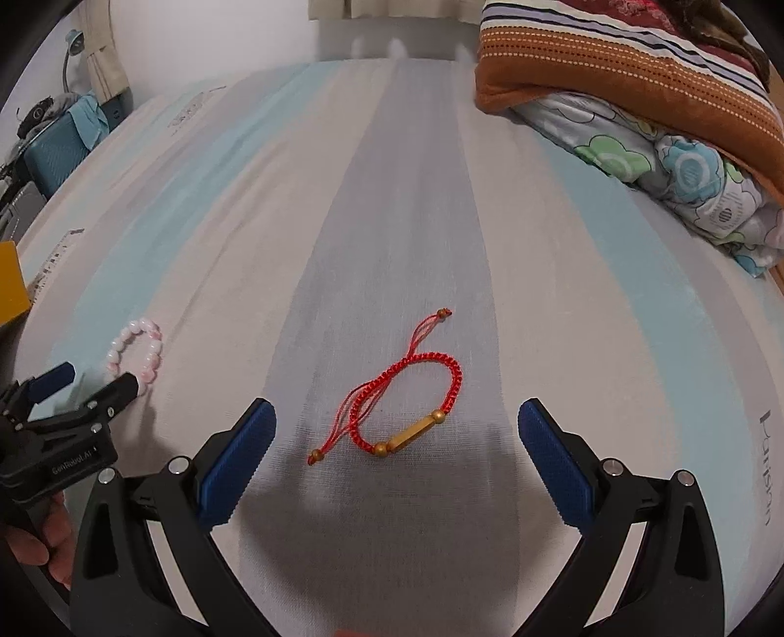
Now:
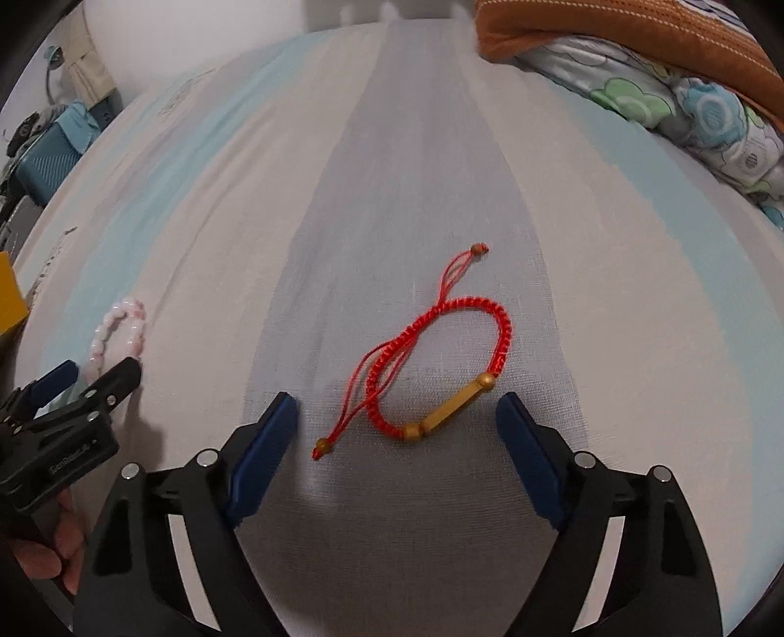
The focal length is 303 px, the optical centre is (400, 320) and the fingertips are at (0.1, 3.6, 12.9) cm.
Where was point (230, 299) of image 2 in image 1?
[242, 335]
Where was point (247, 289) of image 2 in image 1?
[257, 329]
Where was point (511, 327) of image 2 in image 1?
[462, 377]
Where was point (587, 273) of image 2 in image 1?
[533, 335]
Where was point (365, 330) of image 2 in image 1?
[352, 372]
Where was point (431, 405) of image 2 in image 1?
[397, 430]
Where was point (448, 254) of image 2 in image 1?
[420, 315]
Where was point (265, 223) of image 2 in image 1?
[273, 269]
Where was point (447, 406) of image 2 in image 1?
[408, 432]
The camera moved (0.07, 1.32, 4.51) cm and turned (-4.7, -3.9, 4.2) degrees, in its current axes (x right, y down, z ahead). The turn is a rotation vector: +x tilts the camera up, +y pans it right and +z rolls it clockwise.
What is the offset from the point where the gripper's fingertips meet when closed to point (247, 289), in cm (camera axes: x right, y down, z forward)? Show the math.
In image 1: (257, 329)
Lens distortion: small
Corrected for the turn = (257, 329) rotated by (4.7, 3.9, -4.2) degrees = (282, 314)
Shift in x = 282 - 247 = 35 px
Pixels from centre = 282 - 400 = -118 px
Depth = (focal length · move right - pixels from centre · move ahead) / shift = (303 · 0.07 - (-118) · 4.51) / 35 = (21.21 - (-532.18)) / 35 = 553.39 / 35 = 15.8 cm
Right of the camera ≈ -8.8 cm
Down from the camera ≈ -1.7 cm
From the fingertips = (right, down, depth) - fingertips = (-8.8, -1.7, 15.8) - (0.1, 3.6, 12.9) = (-8.9, -5.3, 2.9) cm
Between the fingers? no
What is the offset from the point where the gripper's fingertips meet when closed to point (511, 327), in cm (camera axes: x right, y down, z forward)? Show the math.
In image 1: (462, 377)
Lens distortion: too large to triangulate
Depth by eye ≈ 12.9 cm
Right of the camera ≈ 5.0 cm
Down from the camera ≈ 0.3 cm
From the fingertips = (right, down, depth) - fingertips = (5.0, 0.3, 12.9) - (0.1, 3.6, 12.9) = (4.9, -3.3, 0.0) cm
Between the fingers? no
